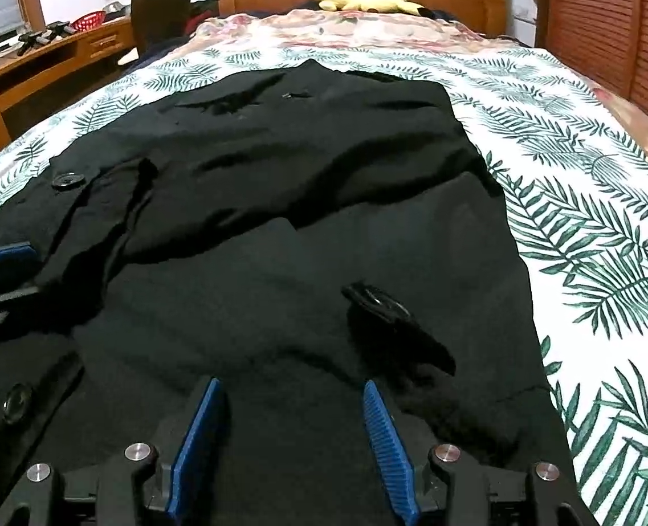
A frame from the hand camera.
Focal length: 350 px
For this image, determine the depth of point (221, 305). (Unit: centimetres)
12.9 cm
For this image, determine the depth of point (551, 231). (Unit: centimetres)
17.3 cm
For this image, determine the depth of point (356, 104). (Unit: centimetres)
22.7 cm
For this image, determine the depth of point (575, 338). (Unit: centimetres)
12.2 cm
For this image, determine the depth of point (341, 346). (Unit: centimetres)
11.7 cm
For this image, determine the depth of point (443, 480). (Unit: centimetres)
6.5 cm
